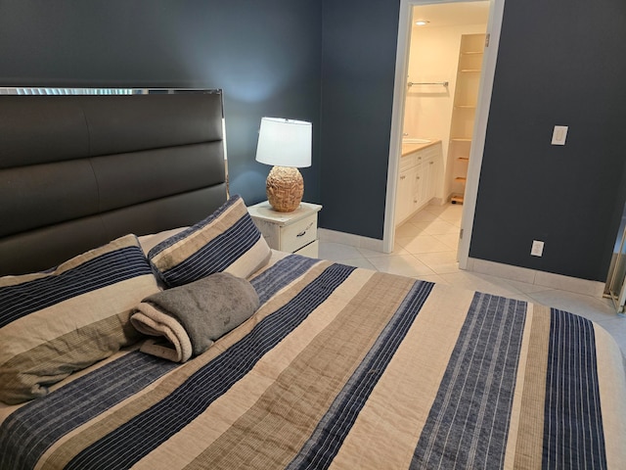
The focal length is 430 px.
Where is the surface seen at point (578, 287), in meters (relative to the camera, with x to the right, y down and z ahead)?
(2.01, 0.40, 3.29)

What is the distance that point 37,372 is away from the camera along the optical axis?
128 centimetres

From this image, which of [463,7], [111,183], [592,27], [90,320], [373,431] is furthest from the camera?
[463,7]

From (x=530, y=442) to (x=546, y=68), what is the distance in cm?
274

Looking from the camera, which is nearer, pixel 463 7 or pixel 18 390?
pixel 18 390

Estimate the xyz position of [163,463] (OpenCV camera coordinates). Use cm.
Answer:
(-37, 56, 107)

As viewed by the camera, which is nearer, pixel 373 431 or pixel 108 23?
pixel 373 431

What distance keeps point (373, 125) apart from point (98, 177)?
2474 mm

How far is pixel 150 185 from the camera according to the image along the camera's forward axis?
7.07 ft

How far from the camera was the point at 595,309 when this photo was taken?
9.95 ft

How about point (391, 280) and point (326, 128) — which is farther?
point (326, 128)

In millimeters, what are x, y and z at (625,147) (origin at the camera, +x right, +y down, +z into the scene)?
(2093, -586, 2904)

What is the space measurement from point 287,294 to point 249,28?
195cm

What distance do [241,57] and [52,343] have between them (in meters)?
2.20

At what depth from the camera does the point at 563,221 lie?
3215 mm

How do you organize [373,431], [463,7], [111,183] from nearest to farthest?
[373,431], [111,183], [463,7]

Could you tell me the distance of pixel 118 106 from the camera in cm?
197

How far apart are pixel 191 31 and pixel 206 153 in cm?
70

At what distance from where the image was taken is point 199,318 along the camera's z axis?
5.05 feet

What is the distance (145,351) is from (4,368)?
406 millimetres

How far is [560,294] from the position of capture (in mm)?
3277

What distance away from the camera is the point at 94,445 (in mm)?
1110

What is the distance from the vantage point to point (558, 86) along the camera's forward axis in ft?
9.87
